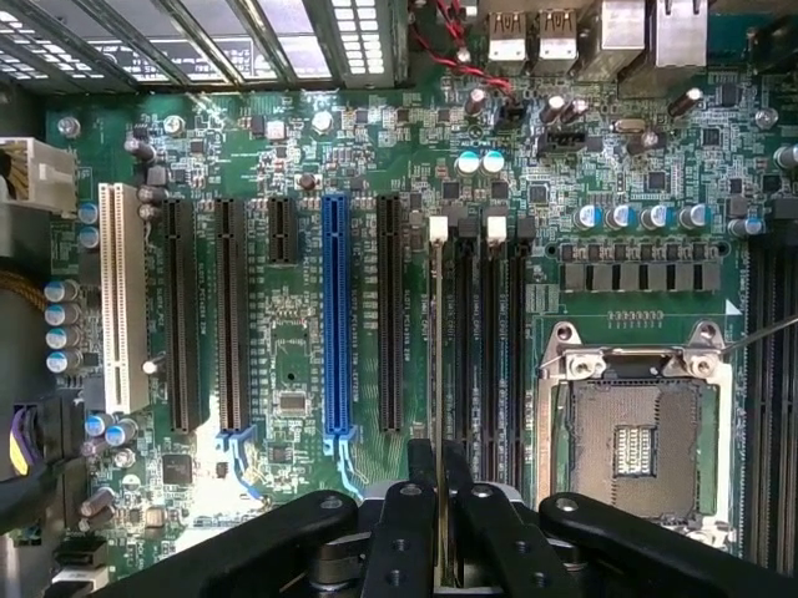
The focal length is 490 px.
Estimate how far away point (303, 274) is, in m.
0.193
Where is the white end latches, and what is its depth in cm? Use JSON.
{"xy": [440, 228], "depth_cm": 17.3}
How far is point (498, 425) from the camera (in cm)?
19.1
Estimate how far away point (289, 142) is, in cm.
19.1
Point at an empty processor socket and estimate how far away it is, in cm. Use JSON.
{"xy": [635, 437], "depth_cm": 19.1}
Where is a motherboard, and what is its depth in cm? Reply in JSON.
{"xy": [299, 361], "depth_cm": 19.4}
